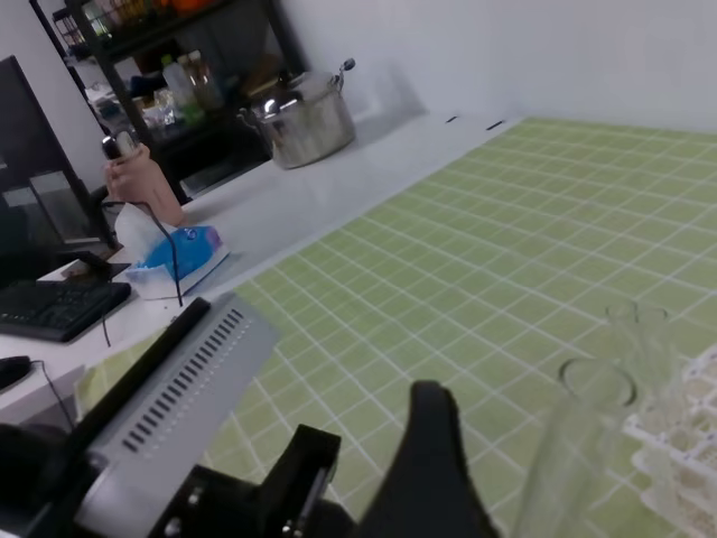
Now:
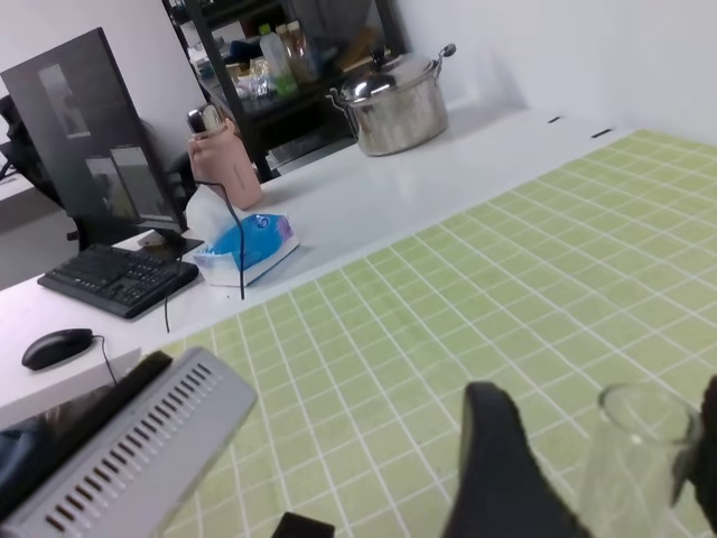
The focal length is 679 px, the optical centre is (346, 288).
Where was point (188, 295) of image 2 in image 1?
[124, 312]
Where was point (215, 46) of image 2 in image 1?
[119, 79]
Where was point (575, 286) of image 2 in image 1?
[489, 248]
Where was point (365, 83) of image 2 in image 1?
[273, 100]
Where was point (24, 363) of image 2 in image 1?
out of view
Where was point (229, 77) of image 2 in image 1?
[136, 109]
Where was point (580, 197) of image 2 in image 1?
[484, 178]
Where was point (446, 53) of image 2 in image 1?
[346, 67]
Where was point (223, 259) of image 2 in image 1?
[156, 272]
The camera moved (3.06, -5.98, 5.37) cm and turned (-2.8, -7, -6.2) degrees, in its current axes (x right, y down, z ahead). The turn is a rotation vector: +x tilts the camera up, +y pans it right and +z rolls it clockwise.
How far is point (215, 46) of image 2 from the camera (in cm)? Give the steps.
In image 1: (119, 79)
Lens distortion: small
With the camera's turn undone = (119, 79) rotated by (2.8, 7, 6.2) degrees = (230, 30)
Shift in y = 30 - 46 = -16 px
Pixels from centre = 30 - 288 = -258 px
Depth = (focal length * move down - pixels from centre * move ahead) / shift = (679 * (-5.98) - (-258) * 5.37) / (-16) = (-4060.42 - (-1385.46)) / (-16) = -2674.96 / (-16) = 167.2 cm
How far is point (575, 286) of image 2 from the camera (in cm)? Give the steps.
In image 1: (489, 248)
Lens distortion: small
With the camera's turn undone = (489, 248) rotated by (2.8, 7, 6.2) degrees = (584, 234)
Shift in y = 234 - 286 = -52 px
Pixels from centre = 234 - 288 = -54 px
Depth = (focal length * move down - pixels from centre * move ahead) / shift = (679 * (-5.98) - (-54) * 5.37) / (-52) = (-4060.42 - (-289.98)) / (-52) = -3770.44 / (-52) = 72.5 cm
